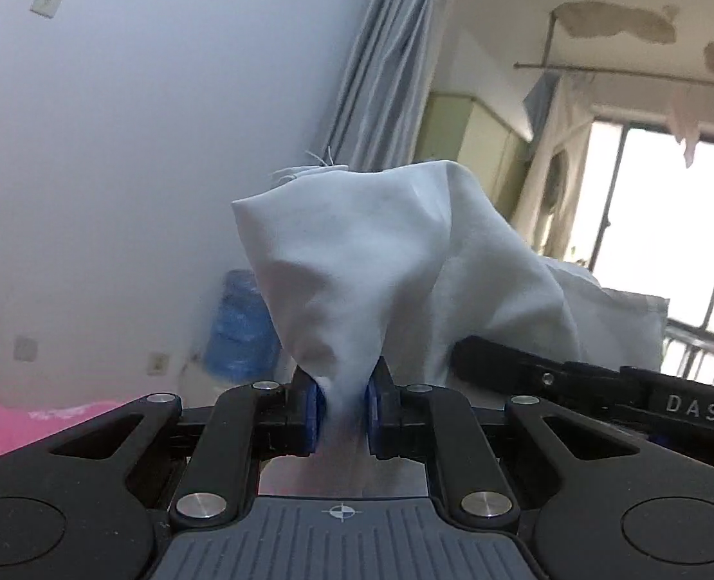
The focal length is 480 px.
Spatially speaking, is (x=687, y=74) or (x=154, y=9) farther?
(x=687, y=74)

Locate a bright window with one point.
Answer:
(703, 229)

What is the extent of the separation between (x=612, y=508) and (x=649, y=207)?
300.5 cm

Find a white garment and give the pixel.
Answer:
(381, 274)

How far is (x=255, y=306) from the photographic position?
1630mm

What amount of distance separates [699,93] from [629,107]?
47.9 cm

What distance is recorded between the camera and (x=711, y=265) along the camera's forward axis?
2.18 m

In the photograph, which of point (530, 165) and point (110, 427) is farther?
point (530, 165)

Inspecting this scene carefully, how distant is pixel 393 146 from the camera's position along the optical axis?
5.770 feet

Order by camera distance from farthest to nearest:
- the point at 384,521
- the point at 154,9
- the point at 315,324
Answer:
the point at 154,9 → the point at 315,324 → the point at 384,521

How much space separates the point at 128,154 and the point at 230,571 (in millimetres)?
1612

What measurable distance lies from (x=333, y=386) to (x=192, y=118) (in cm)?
161.5

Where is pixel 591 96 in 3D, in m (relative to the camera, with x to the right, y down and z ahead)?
(1.481, -1.178, 2.569)

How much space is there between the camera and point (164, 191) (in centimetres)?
153.1

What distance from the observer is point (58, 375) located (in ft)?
4.76

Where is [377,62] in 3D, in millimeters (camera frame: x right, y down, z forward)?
(86, -890, 1730)

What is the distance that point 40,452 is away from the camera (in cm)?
6.6

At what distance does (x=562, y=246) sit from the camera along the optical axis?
2395 millimetres

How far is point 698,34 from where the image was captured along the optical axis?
5.626 feet
